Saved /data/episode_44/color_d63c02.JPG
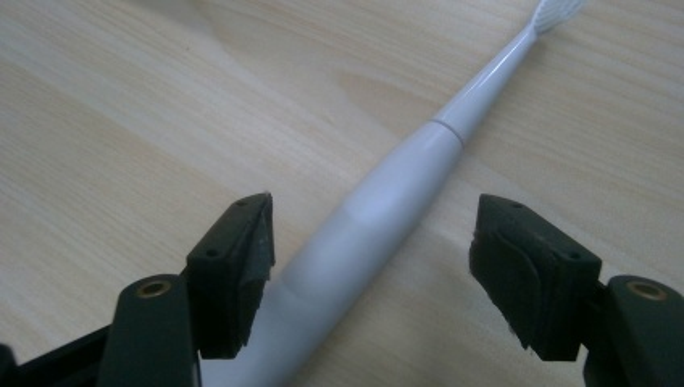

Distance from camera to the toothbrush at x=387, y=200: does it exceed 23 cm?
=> No
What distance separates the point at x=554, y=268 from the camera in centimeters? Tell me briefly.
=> Maybe 6.7 cm.
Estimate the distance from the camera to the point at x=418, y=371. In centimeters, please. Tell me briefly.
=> That's 11.9 cm.
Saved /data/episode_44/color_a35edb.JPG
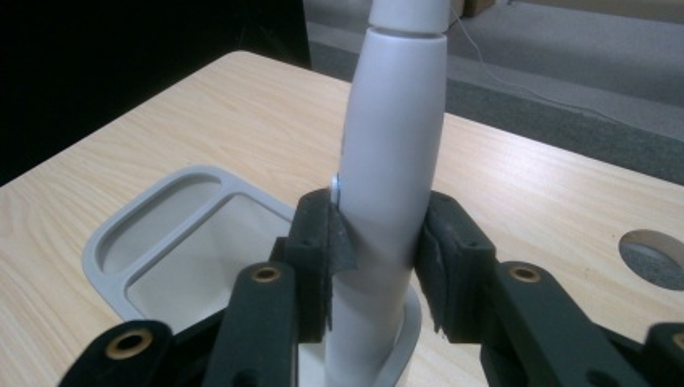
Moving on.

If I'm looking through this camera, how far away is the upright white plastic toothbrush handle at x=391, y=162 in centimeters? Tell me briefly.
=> 8.0 cm, roughly.
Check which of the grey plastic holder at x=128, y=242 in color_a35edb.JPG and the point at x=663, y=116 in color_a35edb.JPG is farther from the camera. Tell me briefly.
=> The more distant is the point at x=663, y=116 in color_a35edb.JPG.
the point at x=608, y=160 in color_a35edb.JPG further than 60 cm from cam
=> Yes
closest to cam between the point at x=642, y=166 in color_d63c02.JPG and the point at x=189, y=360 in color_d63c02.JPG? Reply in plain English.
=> The point at x=189, y=360 in color_d63c02.JPG, by the look of it.
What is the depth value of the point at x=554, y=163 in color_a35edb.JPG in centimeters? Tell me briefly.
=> 31.8 cm or so.
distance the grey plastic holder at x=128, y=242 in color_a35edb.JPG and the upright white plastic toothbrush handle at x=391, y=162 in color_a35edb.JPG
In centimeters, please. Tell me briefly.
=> The distance is about 15.0 cm.
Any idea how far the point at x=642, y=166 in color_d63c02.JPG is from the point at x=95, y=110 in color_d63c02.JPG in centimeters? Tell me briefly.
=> Roughly 22.9 cm.
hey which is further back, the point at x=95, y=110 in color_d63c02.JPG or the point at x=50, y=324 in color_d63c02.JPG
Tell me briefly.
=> Probably the point at x=95, y=110 in color_d63c02.JPG.
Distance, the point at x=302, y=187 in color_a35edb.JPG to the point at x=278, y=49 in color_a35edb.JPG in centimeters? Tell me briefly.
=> Best guess: 120.9 cm.
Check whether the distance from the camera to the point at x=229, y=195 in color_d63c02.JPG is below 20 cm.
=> Yes
